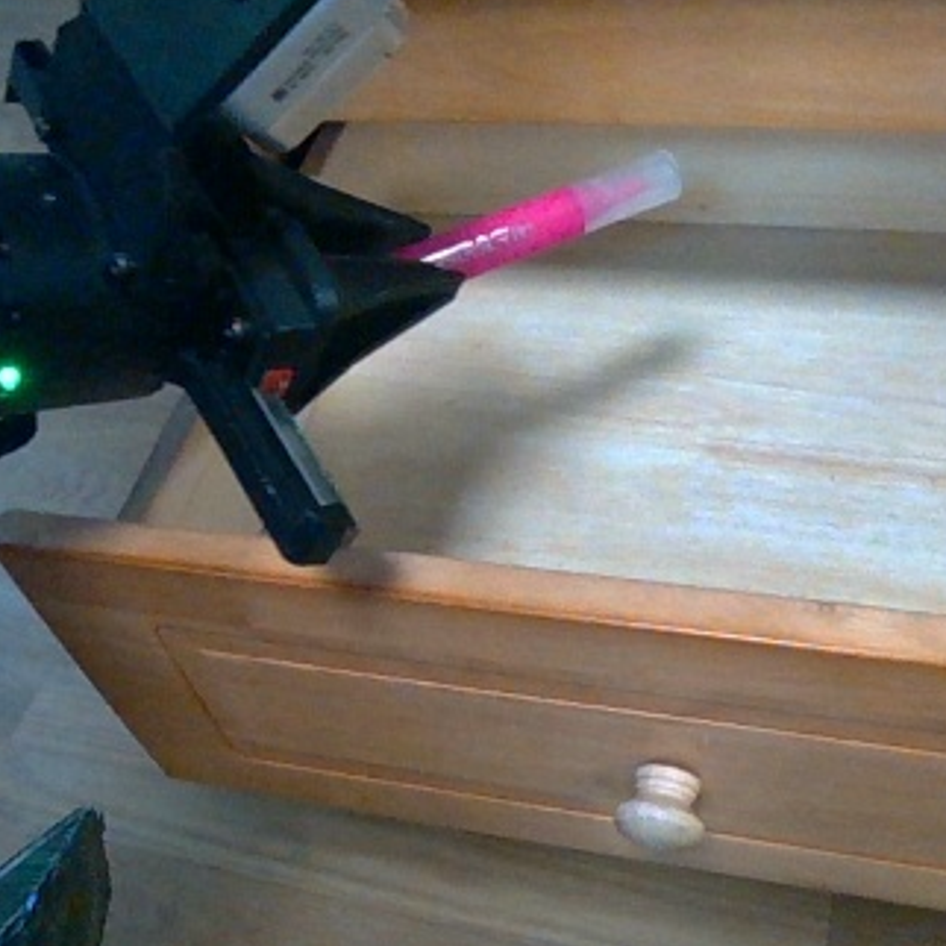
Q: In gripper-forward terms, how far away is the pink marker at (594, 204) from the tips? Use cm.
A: 29.1 centimetres.
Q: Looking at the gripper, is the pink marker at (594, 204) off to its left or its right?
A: Right.
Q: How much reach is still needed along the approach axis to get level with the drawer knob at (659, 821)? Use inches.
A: 6.2 inches.
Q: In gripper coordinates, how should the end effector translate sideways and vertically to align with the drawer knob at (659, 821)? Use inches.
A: Right by 1.6 inches and down by 5.4 inches.
